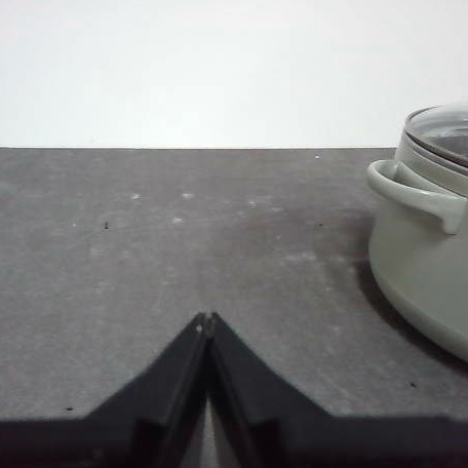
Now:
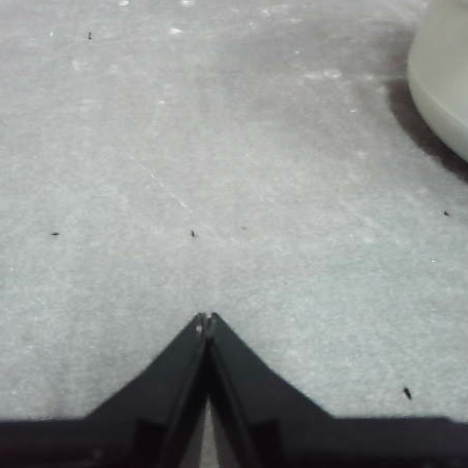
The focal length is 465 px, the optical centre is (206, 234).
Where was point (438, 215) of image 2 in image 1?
[406, 386]
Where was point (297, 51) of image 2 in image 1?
[278, 237]
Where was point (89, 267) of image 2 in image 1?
hidden
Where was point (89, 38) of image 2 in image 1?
[106, 228]
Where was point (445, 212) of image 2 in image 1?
[412, 384]
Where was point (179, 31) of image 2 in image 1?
[180, 220]
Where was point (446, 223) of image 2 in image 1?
[414, 393]
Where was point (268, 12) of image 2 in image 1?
[254, 203]
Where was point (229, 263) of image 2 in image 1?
hidden
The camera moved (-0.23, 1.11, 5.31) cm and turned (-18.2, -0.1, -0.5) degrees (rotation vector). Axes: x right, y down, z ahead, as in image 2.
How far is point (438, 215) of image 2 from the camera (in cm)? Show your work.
Match in image 1: (406, 386)
Lens distortion: small
Corrected for the turn = (406, 386) rotated by (18.2, 0.1, 0.5) degrees = (396, 235)
Parallax in x = 396 − 438 = -42 px
Pixels from centre = 396 − 206 = 190 px
Depth = (focal length × move right − pixels from centre × move ahead) / parallax = (465 × (-0.23) − 190 × 5.31) / (-42) = (-106.95 − 1008.9) / (-42) = -1115.85 / (-42) = 26.6 cm
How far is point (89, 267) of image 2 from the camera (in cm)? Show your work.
Match in image 1: hidden, so can't triangulate
Estimated depth ≈ 22.9 cm
